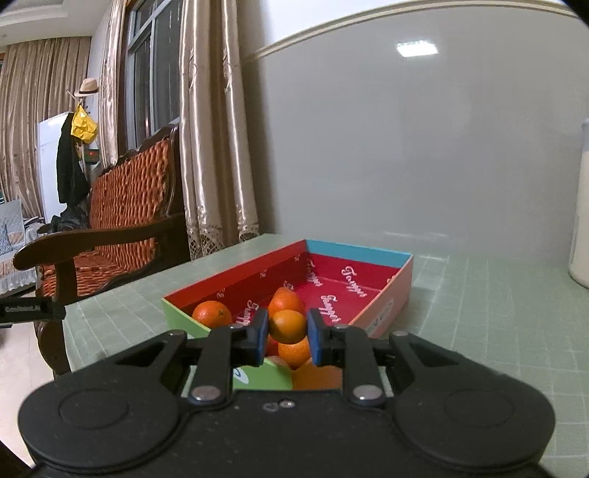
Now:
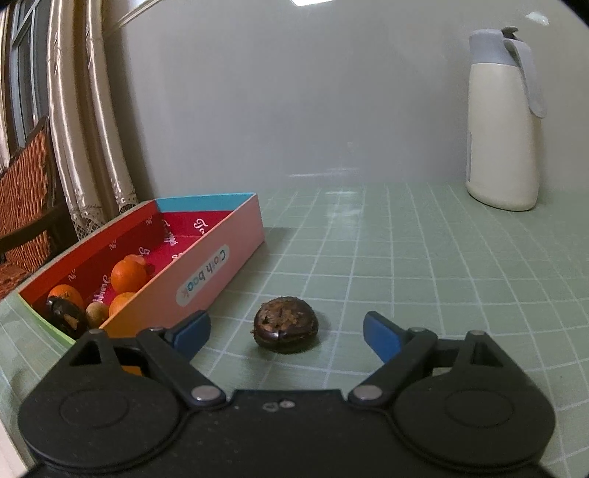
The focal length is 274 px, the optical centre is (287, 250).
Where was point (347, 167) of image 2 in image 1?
[470, 238]
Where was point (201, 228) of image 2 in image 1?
[348, 275]
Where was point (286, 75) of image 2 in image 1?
[426, 141]
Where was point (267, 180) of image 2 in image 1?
[395, 238]
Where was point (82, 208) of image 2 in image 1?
[202, 225]
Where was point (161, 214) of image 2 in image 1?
[308, 254]
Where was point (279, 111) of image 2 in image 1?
[416, 175]
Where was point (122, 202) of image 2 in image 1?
[244, 230]
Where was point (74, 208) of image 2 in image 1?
[193, 223]
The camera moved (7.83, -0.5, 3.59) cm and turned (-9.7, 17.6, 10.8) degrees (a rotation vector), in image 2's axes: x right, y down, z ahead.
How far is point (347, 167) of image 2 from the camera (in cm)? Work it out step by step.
Same point in image 1: (470, 238)
Lens distortion: too large to triangulate
Estimated depth ≈ 47.5 cm
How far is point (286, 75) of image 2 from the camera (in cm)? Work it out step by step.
Same point in image 1: (426, 141)
Lens distortion: too large to triangulate
Estimated depth ≈ 42.6 cm
